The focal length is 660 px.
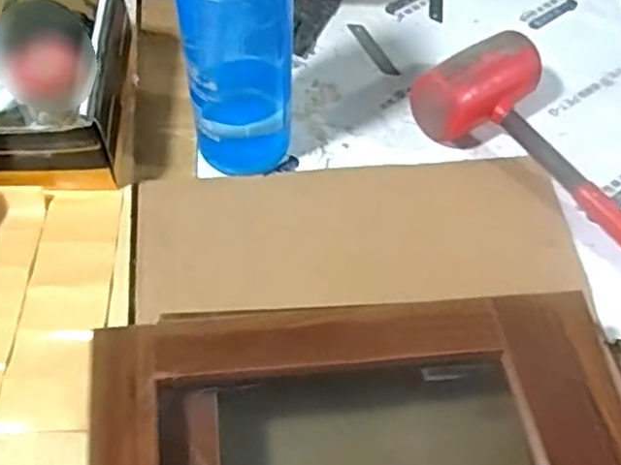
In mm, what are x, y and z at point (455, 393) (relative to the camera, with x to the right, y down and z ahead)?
(119, 135, 538)

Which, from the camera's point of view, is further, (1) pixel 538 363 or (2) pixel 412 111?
(2) pixel 412 111

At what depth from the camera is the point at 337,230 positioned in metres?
0.692

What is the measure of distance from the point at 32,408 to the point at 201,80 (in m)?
0.334

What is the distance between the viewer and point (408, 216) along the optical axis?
702 mm

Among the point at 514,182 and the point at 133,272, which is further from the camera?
the point at 514,182

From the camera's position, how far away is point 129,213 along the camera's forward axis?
26.54 inches

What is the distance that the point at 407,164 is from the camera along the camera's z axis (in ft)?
2.448

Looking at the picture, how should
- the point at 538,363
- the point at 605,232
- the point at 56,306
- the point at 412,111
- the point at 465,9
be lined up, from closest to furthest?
1. the point at 538,363
2. the point at 56,306
3. the point at 605,232
4. the point at 412,111
5. the point at 465,9

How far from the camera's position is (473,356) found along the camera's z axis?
489 millimetres

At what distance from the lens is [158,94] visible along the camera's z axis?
2.705ft

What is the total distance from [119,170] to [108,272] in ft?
0.402

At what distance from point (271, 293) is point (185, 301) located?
0.084 m

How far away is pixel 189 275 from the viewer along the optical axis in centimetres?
64.5

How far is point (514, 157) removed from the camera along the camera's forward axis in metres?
0.756

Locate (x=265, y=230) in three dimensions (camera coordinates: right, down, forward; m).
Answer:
(-0.049, 0.000, 0.690)

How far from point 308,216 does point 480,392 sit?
263 mm

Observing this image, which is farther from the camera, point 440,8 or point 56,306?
point 440,8

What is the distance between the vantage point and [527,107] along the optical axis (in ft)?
2.639

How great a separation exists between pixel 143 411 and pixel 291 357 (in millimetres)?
116

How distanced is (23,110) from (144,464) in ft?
1.359

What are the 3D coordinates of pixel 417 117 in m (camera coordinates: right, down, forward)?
(0.117, -0.123, 0.775)

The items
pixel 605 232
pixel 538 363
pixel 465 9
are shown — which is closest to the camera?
pixel 538 363
